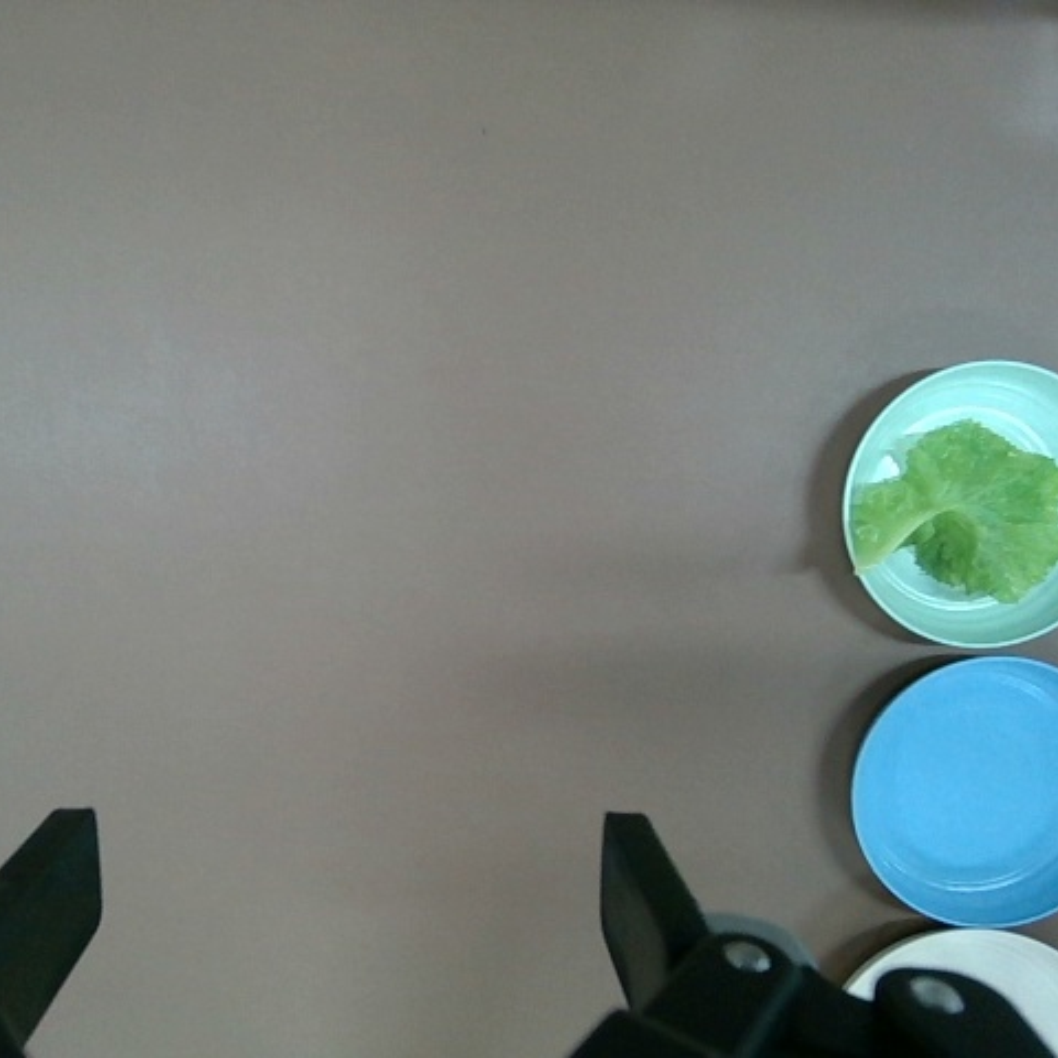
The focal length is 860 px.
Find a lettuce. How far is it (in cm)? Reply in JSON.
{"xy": [977, 501], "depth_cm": 59.1}
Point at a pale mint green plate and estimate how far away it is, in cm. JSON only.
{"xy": [1026, 402], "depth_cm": 59.3}
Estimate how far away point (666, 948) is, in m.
0.11
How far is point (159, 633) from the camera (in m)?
0.63
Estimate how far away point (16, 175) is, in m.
0.60
